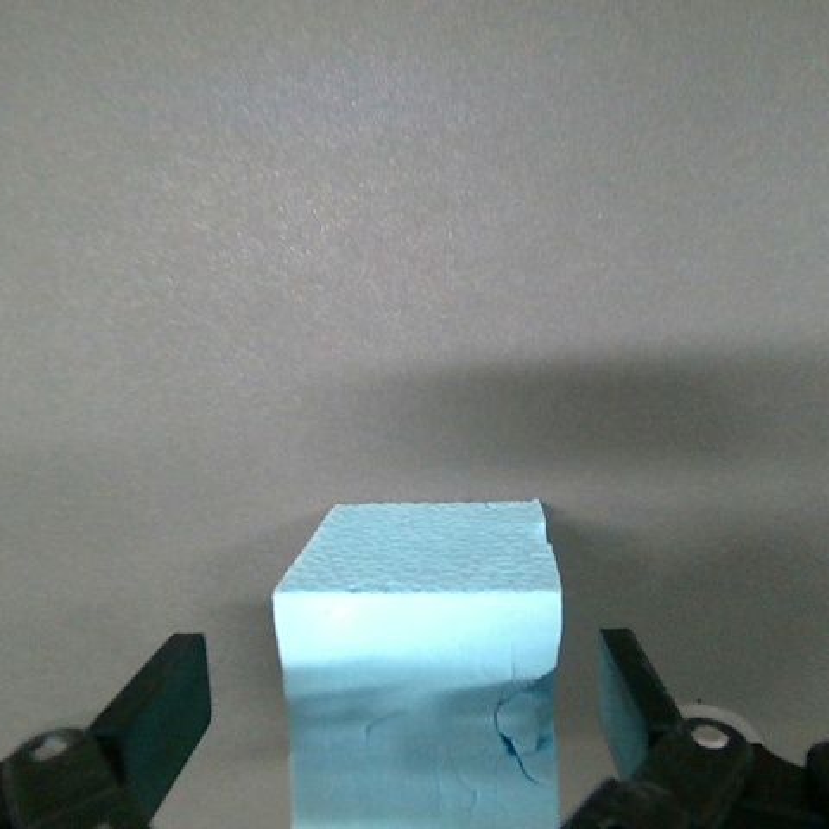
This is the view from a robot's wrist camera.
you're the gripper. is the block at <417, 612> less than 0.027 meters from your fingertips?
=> No
